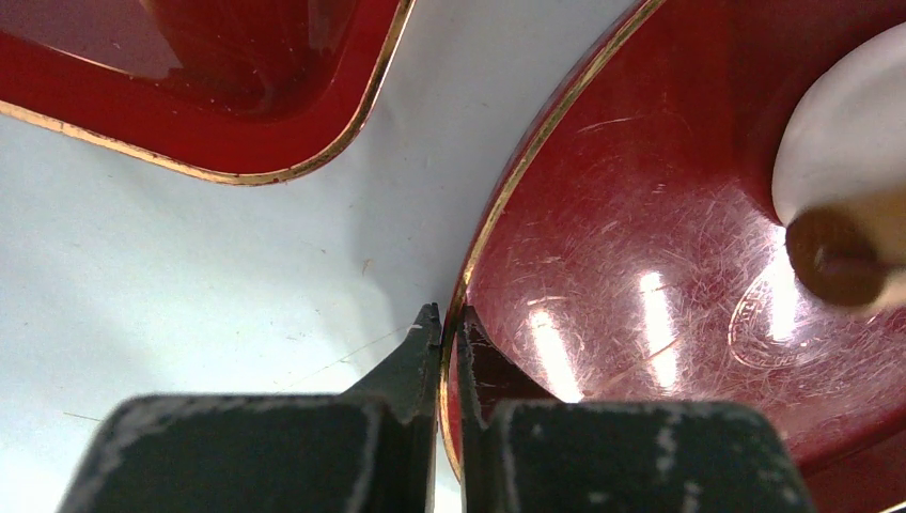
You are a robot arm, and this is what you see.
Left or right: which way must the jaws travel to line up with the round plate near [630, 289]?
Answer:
Right
